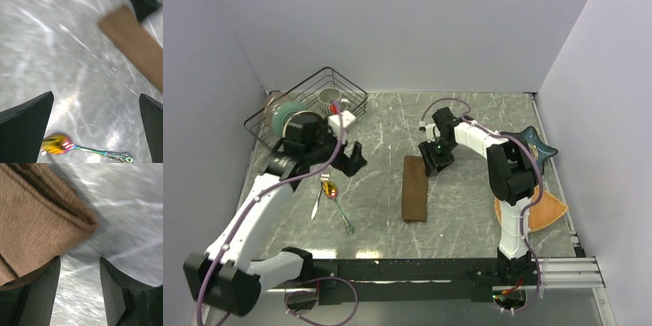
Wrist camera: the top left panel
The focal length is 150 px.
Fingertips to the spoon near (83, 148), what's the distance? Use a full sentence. The spoon near (83, 148) sits 24.3 centimetres from the gripper's fingertips.
